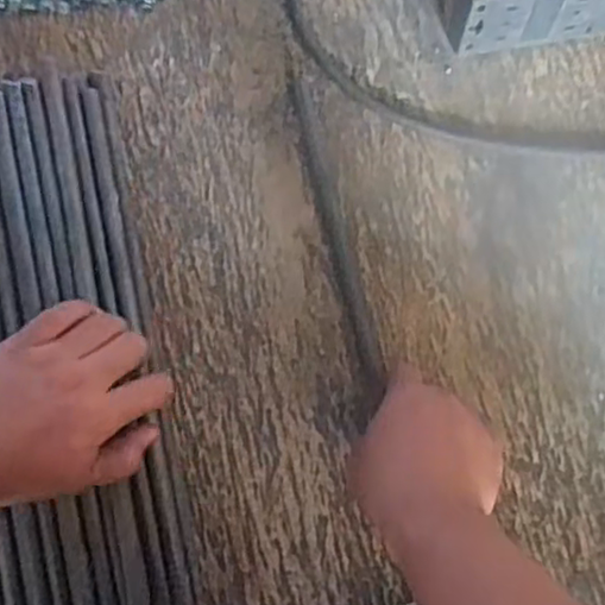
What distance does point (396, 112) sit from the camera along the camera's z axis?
22.41 inches

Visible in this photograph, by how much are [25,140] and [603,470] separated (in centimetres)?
44.5

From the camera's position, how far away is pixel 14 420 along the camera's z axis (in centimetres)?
43.3

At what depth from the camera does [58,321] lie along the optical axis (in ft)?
1.534

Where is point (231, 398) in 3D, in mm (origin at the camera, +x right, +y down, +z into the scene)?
(-48, 65, 542)

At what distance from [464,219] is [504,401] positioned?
0.131 meters

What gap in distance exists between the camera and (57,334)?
0.461m

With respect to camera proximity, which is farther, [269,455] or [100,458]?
[269,455]

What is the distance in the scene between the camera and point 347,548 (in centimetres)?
53.8

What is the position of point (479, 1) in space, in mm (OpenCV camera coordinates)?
(116, -196, 520)

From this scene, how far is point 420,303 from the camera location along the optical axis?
55.6 cm

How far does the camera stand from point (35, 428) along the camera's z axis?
1.436 ft

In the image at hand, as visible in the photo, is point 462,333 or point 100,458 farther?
point 462,333

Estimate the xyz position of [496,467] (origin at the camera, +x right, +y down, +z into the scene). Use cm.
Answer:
(11.4, 9.7, 46.3)

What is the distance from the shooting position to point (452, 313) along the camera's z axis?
1.827 feet

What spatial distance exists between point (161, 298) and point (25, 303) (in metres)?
0.085

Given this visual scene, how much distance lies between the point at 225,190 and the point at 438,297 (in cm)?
16.6

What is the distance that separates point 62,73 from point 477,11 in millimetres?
274

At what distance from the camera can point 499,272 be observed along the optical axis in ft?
1.849

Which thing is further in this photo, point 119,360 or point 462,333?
point 462,333

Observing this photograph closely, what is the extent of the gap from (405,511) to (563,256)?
0.837 ft
